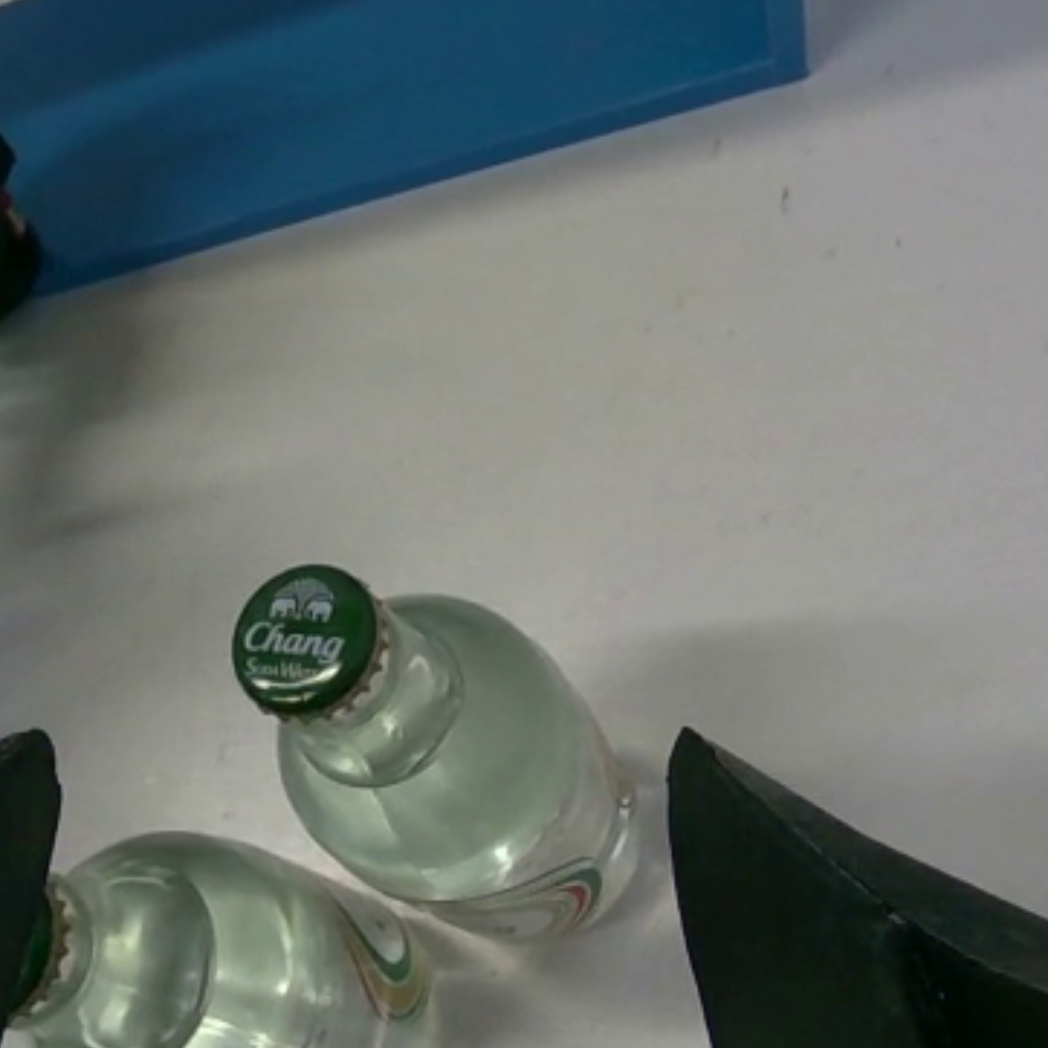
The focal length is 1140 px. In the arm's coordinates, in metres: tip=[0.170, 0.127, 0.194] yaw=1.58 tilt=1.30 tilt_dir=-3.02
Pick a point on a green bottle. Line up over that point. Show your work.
Green bottle: at (447, 765)
Spot straight below the gripper: (636, 949)
Offset right in the picture ≈ -0.011 m
Offset up in the picture ≈ 0.019 m
Picture right, in the arm's axes = (cos(yaw), sin(yaw)) = (cos(1.58), sin(1.58)) = (-0.009, 1.000)
Picture up, in the arm's axes = (-sin(yaw), cos(yaw)) = (-1.000, -0.009)
Move = offset right × picture right + offset up × picture up = -0.011 × (-0.009, 1.000) + 0.019 × (-1.000, -0.009) = (-0.019, -0.011) m
New position = tip + move = (0.170, 0.127) + (-0.019, -0.011) = (0.151, 0.116) m
Distance to move = √((-0.019)² + (-0.011)²) = 0.022 m
Lined up before moving (within 0.02 m)? 0.022 ≥ 0.02, so no
